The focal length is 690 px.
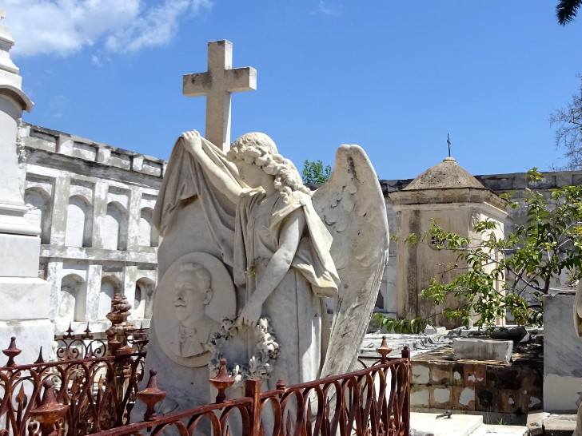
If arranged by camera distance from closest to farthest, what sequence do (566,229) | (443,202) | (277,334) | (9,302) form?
(277,334), (9,302), (566,229), (443,202)

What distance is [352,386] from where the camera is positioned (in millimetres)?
3438

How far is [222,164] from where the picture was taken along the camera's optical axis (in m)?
4.42

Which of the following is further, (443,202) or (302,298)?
(443,202)

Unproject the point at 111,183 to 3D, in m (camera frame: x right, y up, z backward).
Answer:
(-4.27, 0.84, -17.43)

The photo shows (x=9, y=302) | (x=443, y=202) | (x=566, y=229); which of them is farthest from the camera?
(x=443, y=202)

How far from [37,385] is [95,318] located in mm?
13284

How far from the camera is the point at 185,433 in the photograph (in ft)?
7.69

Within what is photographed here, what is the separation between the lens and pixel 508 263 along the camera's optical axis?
927cm

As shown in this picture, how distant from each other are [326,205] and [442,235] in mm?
5761

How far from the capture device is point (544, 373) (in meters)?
6.51

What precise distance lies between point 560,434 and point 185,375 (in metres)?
3.38

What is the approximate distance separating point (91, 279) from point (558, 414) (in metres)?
12.7

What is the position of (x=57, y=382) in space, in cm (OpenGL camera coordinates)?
(-205, -146, -650)

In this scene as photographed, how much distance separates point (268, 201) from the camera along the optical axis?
4072 mm

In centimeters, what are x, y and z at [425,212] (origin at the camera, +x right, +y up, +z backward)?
(240, 11, -1220)

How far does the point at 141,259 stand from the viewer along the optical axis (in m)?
18.1

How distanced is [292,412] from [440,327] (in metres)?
8.06

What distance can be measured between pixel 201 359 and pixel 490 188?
58.6 ft

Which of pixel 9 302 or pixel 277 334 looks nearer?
pixel 277 334

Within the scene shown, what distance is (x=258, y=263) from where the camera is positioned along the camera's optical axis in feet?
13.1

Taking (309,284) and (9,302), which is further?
(9,302)

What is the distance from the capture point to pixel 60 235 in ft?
53.5
